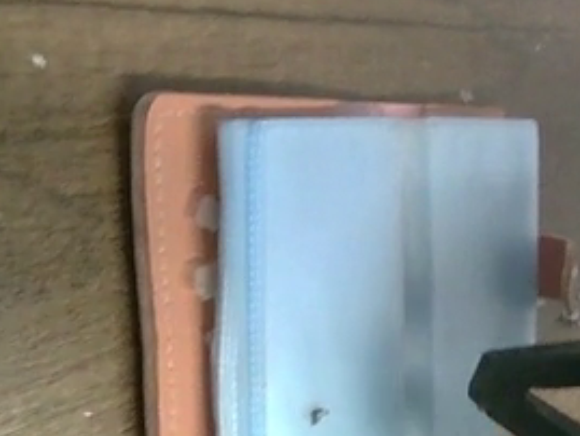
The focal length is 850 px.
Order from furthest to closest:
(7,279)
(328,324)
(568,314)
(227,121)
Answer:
1. (568,314)
2. (328,324)
3. (227,121)
4. (7,279)

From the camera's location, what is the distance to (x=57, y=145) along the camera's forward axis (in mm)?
137

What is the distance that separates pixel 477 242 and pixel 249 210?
0.321 feet

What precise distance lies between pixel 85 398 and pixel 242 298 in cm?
3.4

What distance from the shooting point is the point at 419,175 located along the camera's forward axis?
21.1 centimetres

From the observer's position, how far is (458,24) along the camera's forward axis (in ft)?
0.82

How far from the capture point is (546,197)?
1.029 ft

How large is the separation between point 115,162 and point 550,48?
0.21m

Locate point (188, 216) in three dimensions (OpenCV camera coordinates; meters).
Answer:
(-0.018, 0.000, 0.150)

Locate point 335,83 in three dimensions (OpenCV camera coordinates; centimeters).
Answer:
(1.1, -3.1, 20.1)

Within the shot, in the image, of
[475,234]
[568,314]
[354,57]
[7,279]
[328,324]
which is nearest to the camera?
[7,279]

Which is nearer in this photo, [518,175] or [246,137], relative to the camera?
[246,137]

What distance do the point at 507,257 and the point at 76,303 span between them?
0.15 meters

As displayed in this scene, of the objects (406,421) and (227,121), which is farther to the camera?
(406,421)

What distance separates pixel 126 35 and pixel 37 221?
0.121 feet

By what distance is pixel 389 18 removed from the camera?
0.22 meters

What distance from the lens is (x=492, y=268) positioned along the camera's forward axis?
0.796 feet

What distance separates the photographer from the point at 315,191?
0.17 m

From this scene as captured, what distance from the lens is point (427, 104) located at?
9.22 inches

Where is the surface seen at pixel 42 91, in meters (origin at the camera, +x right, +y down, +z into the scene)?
(-0.039, -0.020, 0.135)

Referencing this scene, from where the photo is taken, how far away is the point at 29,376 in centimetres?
13.3

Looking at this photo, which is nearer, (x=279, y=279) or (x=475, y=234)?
(x=279, y=279)

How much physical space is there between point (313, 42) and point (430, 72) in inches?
2.19
